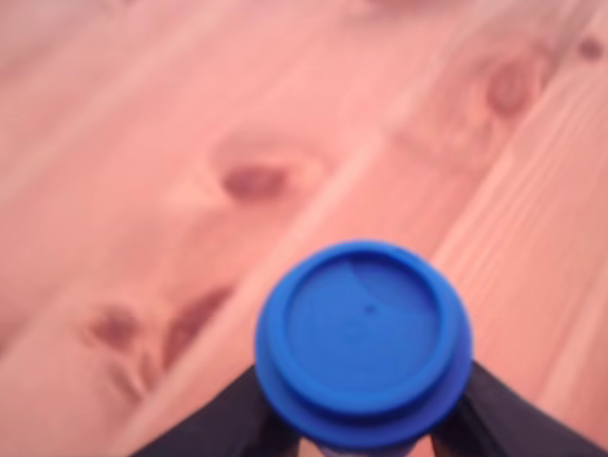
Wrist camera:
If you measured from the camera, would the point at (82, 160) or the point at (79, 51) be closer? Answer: the point at (82, 160)
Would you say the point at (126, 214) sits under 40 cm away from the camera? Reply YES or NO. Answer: YES
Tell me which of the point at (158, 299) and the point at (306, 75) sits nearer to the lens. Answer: the point at (158, 299)
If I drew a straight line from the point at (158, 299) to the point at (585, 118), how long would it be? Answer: 16.7 cm
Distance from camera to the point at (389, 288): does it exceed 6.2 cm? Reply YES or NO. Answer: YES
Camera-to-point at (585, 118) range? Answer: 21.5 cm
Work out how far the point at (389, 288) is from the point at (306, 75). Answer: 16.5 cm
